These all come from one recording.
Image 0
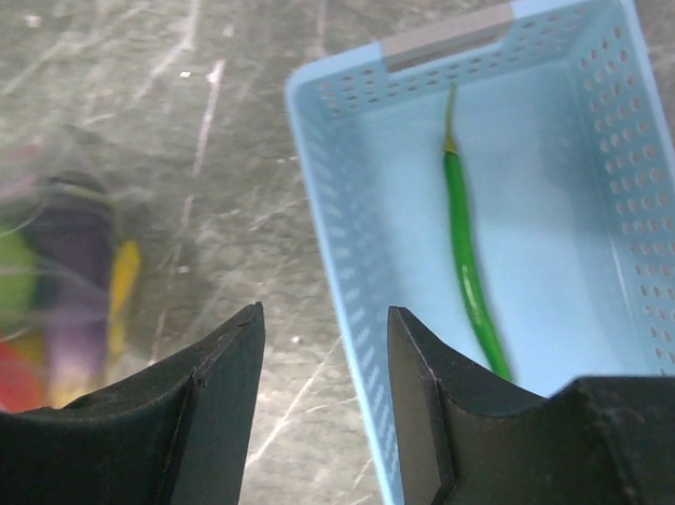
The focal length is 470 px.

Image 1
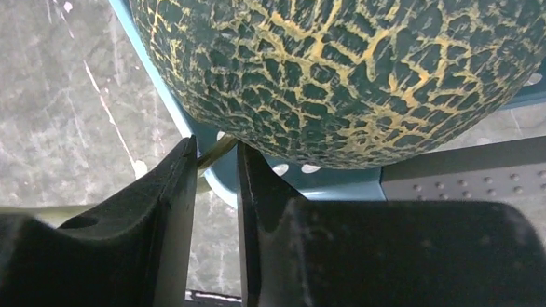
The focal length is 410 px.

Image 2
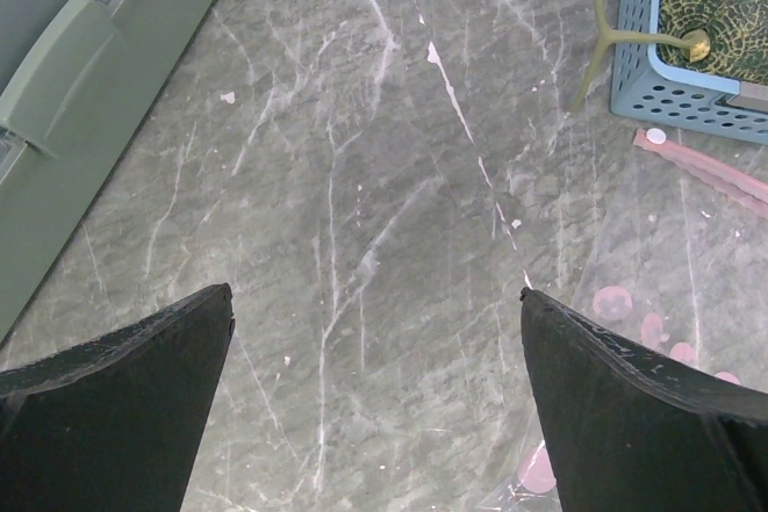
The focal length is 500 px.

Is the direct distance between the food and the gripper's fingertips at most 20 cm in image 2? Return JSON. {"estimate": false}
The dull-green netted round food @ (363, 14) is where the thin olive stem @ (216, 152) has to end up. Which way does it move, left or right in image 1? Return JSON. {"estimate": "right"}
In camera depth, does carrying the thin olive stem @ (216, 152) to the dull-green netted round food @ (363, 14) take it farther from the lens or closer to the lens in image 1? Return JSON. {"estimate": "closer"}
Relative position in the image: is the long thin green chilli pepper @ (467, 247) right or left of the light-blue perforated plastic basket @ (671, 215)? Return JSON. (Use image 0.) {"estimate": "left"}
